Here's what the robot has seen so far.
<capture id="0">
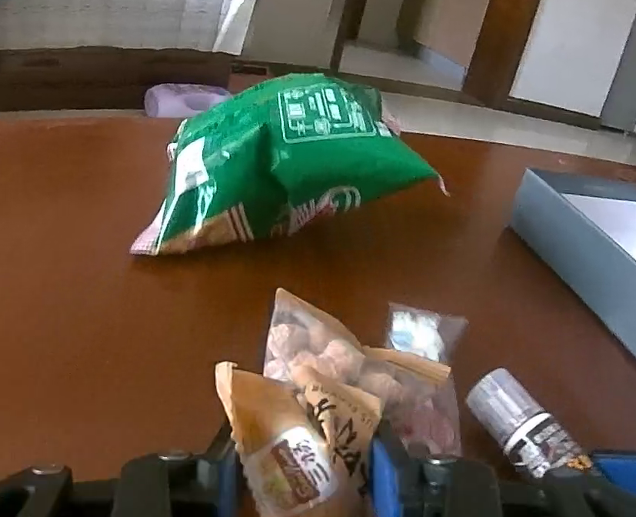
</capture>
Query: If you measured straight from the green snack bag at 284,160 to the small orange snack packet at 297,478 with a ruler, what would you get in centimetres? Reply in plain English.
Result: About 16 centimeters.
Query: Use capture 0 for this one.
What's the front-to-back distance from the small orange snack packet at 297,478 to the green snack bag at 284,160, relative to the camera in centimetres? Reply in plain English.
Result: I'd say 12 centimeters.
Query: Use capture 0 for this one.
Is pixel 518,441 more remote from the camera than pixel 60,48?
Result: no
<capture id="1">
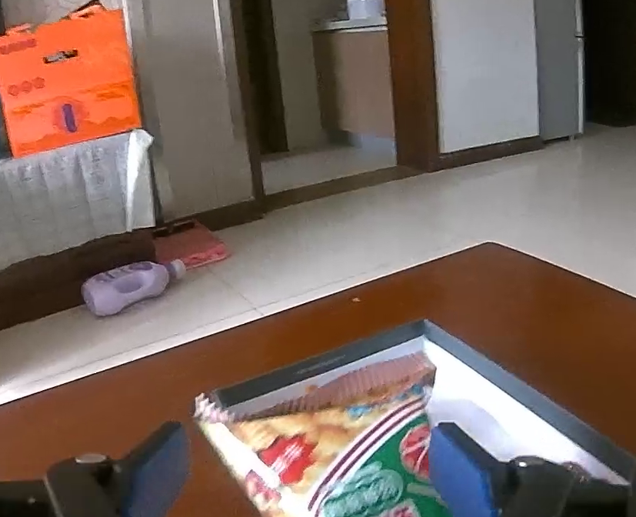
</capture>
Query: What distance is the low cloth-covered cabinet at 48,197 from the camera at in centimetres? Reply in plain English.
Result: It's 162 centimeters away.
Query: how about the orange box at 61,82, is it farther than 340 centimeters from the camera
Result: no
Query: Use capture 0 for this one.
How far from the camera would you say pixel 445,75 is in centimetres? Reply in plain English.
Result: Somewhere near 330 centimeters.
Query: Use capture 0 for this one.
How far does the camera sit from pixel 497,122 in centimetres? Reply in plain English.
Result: It's roughly 264 centimeters from the lens.
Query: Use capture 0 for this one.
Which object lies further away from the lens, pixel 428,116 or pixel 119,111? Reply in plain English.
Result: Probably pixel 428,116.
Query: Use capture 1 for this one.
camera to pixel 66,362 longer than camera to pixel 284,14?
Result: no
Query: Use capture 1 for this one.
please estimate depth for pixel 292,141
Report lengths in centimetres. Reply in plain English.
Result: Roughly 392 centimeters from the viewpoint.
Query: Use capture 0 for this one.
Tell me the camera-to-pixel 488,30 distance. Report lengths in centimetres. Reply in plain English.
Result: Maybe 284 centimeters.
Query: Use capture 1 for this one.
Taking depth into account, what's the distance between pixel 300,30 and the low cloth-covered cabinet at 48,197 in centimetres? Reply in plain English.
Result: I get 261 centimeters.
